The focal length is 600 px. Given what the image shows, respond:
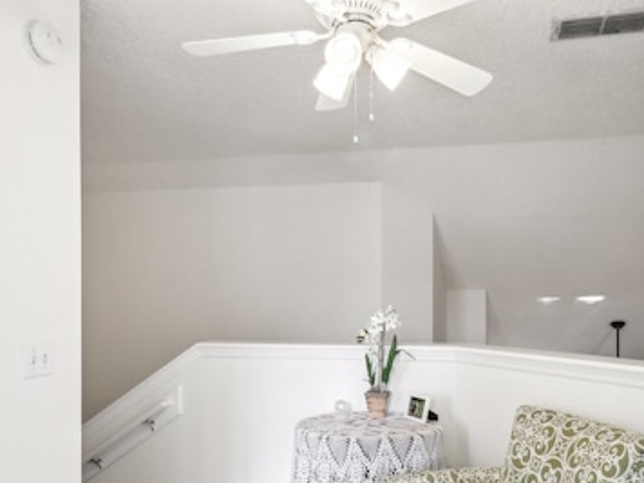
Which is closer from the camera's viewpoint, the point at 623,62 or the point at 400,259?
the point at 623,62

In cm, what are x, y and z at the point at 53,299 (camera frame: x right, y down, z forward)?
(-88, 20, 205)

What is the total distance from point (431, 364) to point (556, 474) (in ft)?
3.92

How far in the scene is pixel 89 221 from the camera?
15.7 feet

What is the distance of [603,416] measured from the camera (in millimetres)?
2024

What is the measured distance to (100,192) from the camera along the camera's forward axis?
4.77 m

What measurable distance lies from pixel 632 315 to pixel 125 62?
4.31 m

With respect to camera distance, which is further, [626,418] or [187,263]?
[187,263]

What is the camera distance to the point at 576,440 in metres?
1.81

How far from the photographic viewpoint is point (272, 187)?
4438 millimetres

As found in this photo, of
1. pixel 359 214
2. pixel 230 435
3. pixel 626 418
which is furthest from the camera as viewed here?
pixel 359 214

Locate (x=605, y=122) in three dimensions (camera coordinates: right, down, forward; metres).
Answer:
(1.63, -0.68, 3.36)

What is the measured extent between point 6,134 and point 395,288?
112 inches

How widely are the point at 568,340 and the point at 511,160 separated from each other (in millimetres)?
2242

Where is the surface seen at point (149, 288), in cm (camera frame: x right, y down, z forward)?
(-130, 37, 464)

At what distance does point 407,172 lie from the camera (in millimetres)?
4104

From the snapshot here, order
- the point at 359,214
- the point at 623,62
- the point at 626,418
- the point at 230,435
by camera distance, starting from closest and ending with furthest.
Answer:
the point at 626,418 < the point at 623,62 < the point at 230,435 < the point at 359,214

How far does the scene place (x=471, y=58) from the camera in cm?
266

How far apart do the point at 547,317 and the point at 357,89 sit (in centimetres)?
310

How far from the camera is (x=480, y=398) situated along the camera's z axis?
9.11 ft

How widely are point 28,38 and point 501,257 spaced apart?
3.64m

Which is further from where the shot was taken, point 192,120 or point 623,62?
point 192,120

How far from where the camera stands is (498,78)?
9.45 feet
